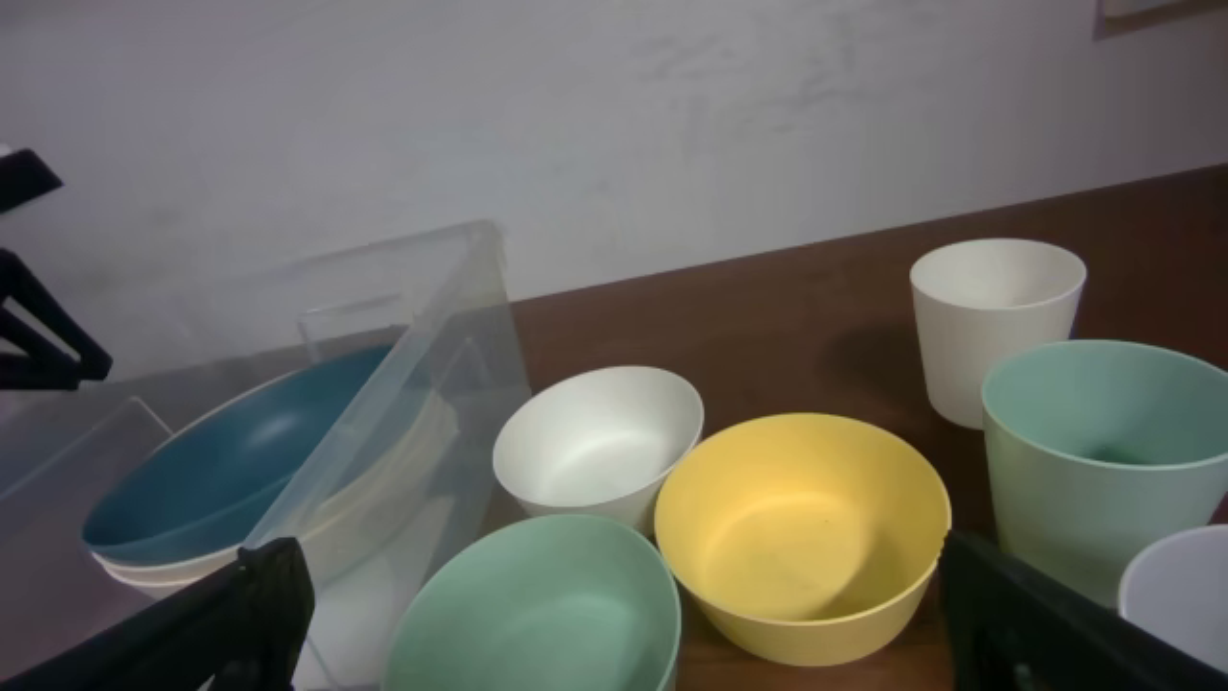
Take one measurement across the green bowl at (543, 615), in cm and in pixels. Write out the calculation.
True span ≈ 11.4 cm
Edge pixels: (413, 602), (678, 602)
Span in the image = 678 - 413 = 265 px
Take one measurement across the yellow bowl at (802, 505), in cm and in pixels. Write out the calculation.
True span ≈ 11.7 cm
Edge pixels: (671, 474), (924, 591)
Span in the image = sqrt((924 - 671)^2 + (591 - 474)^2) = 279 px
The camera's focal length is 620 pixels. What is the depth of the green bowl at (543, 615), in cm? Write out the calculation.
Distance = focal length * true span / span in the image = 620 * 11.4 / 265 = 26.7 cm
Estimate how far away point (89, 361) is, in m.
0.349
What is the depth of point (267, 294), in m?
0.455
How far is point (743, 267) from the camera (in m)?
0.587
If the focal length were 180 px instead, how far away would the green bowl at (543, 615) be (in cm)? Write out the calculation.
Distance = focal length * true span / span in the image = 180 * 11.4 / 265 = 7.7 cm
